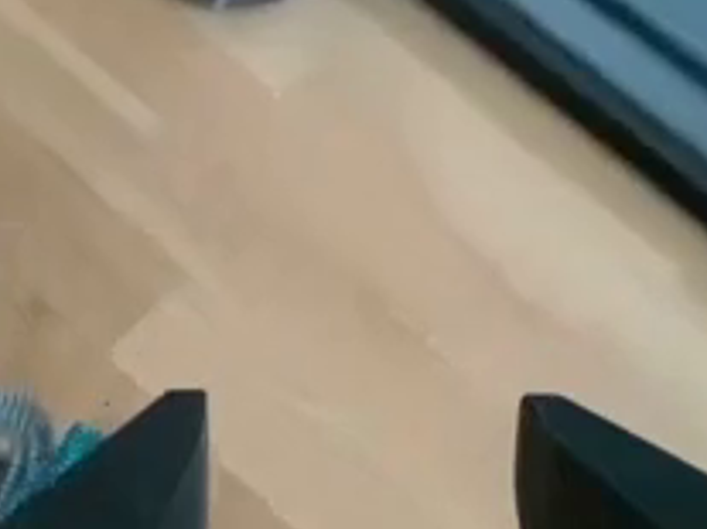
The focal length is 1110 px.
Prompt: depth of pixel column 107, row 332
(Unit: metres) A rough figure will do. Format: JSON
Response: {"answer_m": 0.38}

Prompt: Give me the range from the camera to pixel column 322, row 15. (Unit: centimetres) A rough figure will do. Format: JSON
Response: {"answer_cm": 50}

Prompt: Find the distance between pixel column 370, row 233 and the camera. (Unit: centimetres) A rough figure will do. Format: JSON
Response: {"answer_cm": 44}

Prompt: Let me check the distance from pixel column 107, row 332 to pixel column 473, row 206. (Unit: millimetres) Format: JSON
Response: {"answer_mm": 168}

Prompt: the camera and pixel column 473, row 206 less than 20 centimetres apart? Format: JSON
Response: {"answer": false}

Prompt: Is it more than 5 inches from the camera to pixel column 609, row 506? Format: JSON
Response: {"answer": false}

